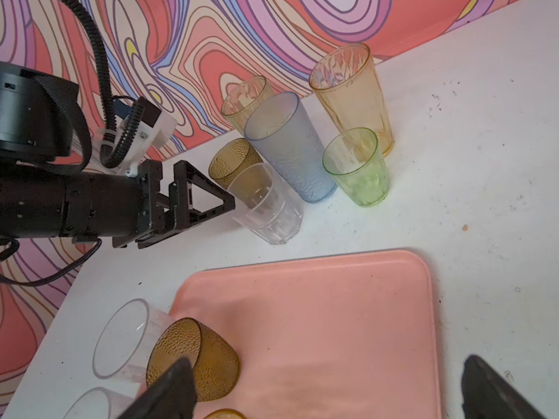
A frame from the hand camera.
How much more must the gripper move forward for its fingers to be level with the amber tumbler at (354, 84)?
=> Approximately 31.2 centimeters.
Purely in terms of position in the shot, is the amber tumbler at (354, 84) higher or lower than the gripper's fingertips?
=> The amber tumbler at (354, 84) is higher in the shot.
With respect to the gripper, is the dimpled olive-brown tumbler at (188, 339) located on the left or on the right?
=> Should be left.
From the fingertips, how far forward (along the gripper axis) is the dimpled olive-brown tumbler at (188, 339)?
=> 16.6 centimeters more.
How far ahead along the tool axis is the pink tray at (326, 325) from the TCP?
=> The pink tray is 18.8 centimeters ahead.
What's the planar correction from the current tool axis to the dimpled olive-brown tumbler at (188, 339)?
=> Shift 13.7 centimeters to the left and 18.3 centimeters down.
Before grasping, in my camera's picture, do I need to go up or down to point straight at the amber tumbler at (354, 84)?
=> Nudge it up.
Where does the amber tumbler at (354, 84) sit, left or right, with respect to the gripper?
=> Right, judging by the image.
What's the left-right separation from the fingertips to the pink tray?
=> 0.8 centimeters to the right.
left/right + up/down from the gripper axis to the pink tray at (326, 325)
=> To center the pink tray at (326, 325) on the tool axis, the gripper moves 0.8 centimeters to the right and 19.0 centimeters down.
